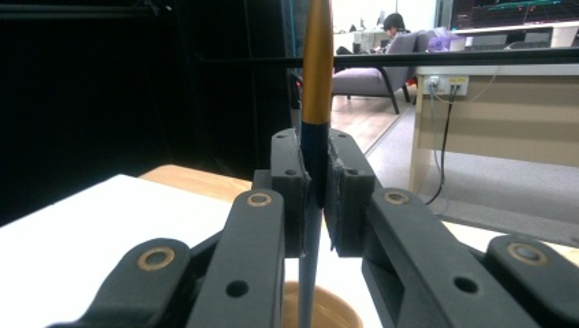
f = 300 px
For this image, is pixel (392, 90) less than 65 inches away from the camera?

no

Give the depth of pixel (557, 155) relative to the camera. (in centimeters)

~115.8 centimeters

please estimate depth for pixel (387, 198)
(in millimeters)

~77 millimeters

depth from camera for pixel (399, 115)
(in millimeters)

~3074 millimeters

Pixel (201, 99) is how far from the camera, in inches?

~56.5 inches

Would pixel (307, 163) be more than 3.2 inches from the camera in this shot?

yes

